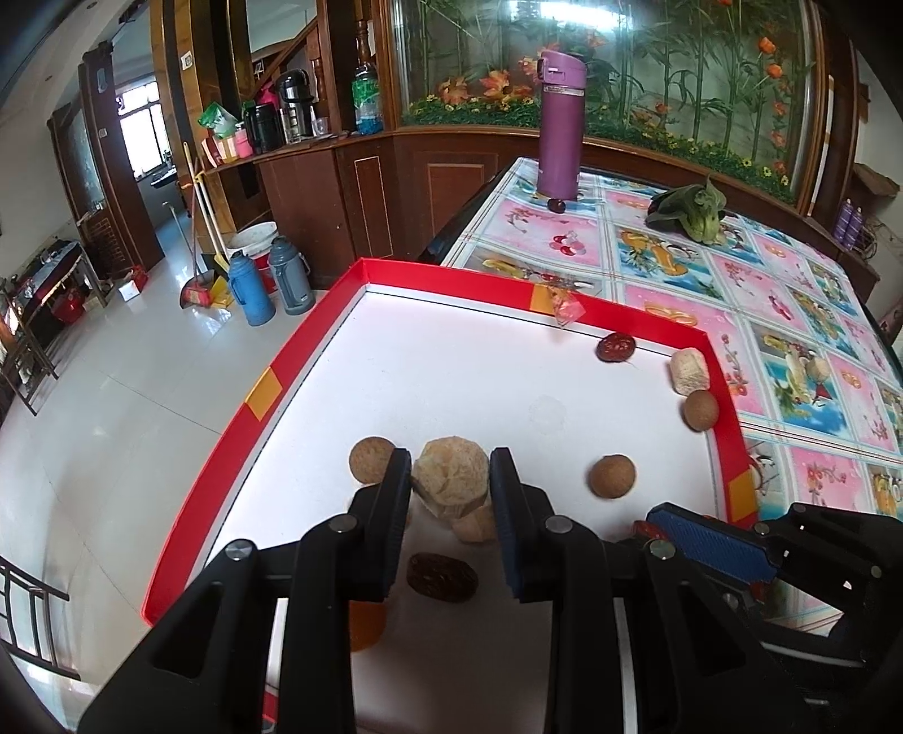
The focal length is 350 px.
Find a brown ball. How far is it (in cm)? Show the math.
Position in the image: (370, 461)
Edges: (359, 482), (378, 436)
Span in the image = √((378 − 359)² + (482 − 436)²) = 50 px
Physical span ≈ 2.2 cm
Distance from the camera = focal length × physical span ÷ span in the image = 350 × 2.2 ÷ 50 = 15.4 cm
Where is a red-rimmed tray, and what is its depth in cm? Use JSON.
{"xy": [316, 350], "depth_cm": 20.3}
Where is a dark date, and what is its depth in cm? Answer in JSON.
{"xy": [442, 576], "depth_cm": 11.3}
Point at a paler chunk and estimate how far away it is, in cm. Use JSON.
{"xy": [477, 528], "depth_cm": 12.0}
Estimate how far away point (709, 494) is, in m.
0.14
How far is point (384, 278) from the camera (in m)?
0.24
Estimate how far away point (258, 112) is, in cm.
97.3
